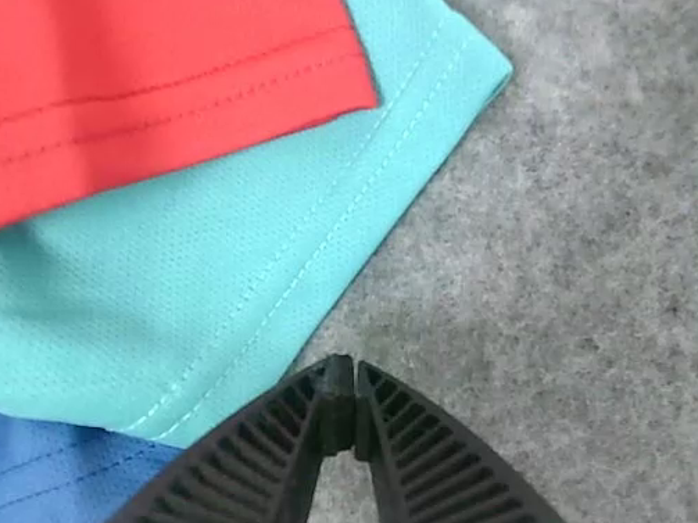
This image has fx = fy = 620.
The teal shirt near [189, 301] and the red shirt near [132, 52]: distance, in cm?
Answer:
5.6 cm
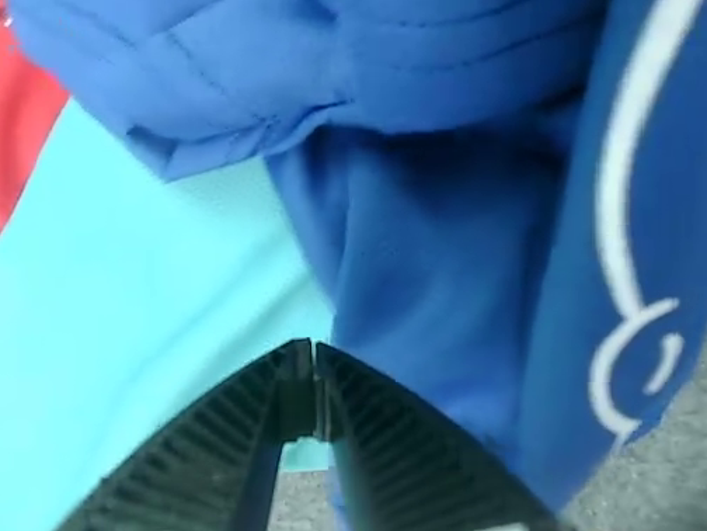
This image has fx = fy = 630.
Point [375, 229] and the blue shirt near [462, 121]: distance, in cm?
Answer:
3.7 cm
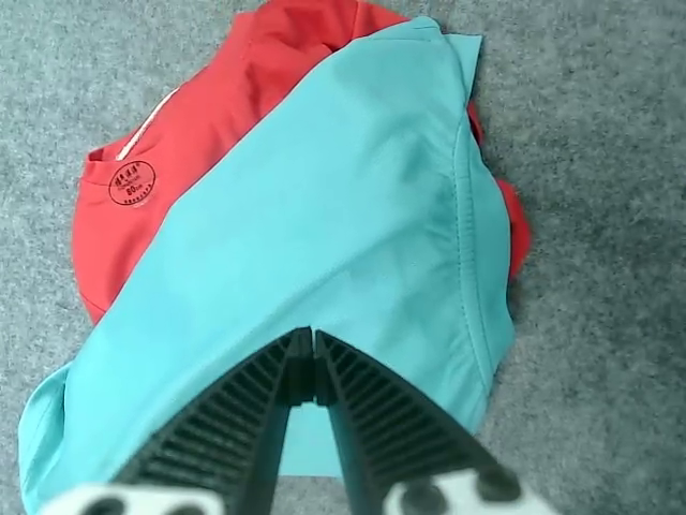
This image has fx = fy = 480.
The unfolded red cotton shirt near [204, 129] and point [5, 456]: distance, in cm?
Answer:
24.4 cm
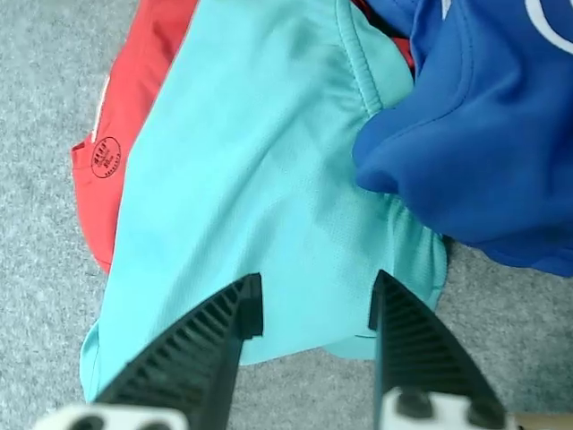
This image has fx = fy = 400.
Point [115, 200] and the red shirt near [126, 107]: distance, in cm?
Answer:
6.6 cm
